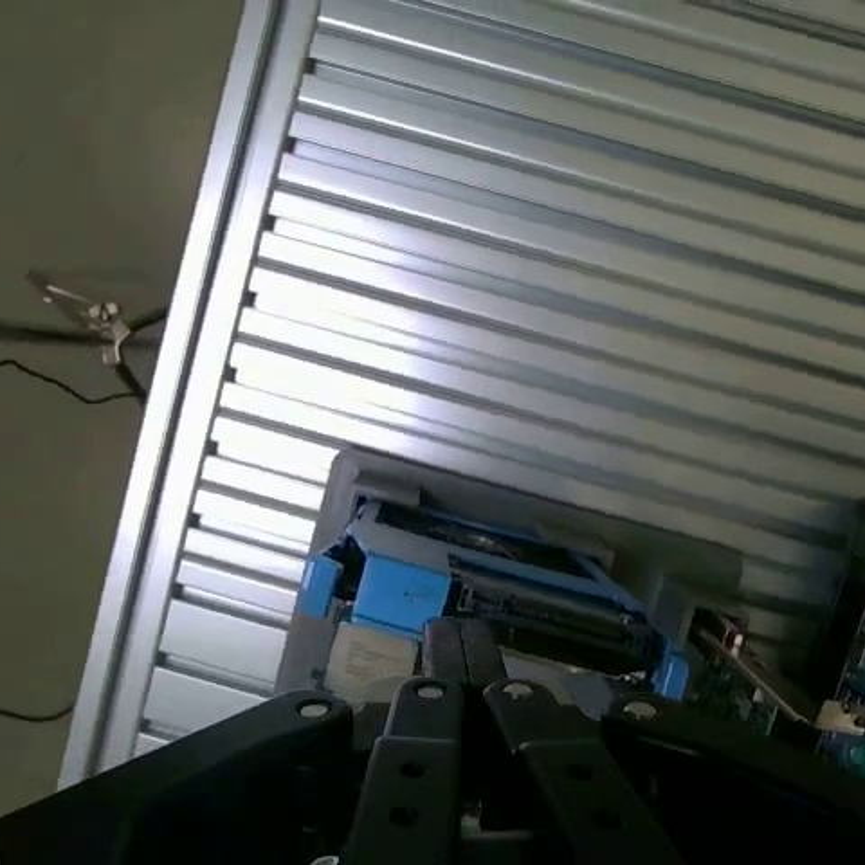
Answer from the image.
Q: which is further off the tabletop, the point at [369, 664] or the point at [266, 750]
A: Of the point at [369, 664] and the point at [266, 750], the point at [266, 750] is higher.
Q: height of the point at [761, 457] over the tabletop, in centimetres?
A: Measured up from the tabletop, the point at [761, 457] is at 0 cm.
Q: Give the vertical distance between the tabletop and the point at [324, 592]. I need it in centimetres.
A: The point at [324, 592] is 17 cm above the tabletop.
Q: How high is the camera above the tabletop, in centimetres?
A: The camera is 37 cm above the tabletop.
